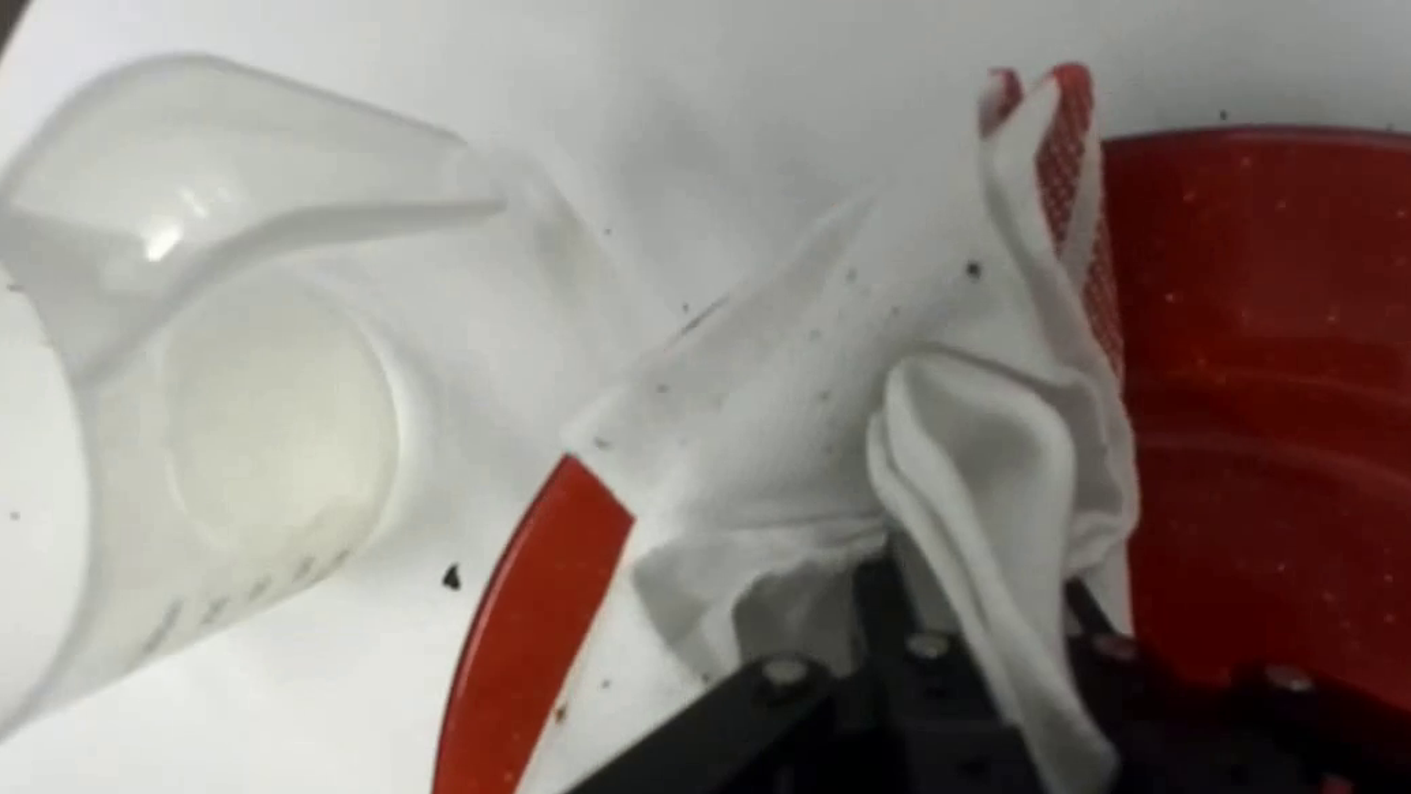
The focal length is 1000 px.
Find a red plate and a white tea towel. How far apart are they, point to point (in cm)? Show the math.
Red plate: pixel (1381, 288), depth ≈ 14.7 cm
White tea towel: pixel (885, 393), depth ≈ 14.8 cm
Gap across the image ≈ 7.4 cm
Depth gap = 14.8 - 14.7 = 0.1 cm
Straight-line distance = √(gap across the image² + depth gap²) = √(7.4² + 0.1²) = 7.4 cm
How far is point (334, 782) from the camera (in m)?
0.225
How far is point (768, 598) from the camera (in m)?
0.154
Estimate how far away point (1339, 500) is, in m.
0.163
